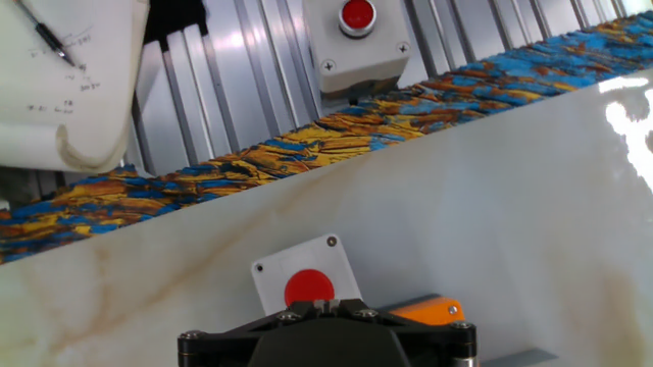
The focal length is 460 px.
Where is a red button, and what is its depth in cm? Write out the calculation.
Position in the image: (309, 286)
Edges: (286, 289), (331, 282)
Size in pixels = sqrt((331 - 286)^2 + (289 - 282)^2) = 46 px
Real size: about 3.1 cm
Distance = focal length * real size / size in pixels = 460 * 3.1 / 46 = 31.0 cm
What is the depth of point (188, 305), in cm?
41.3
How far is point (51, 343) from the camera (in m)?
0.41
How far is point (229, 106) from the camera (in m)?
0.44
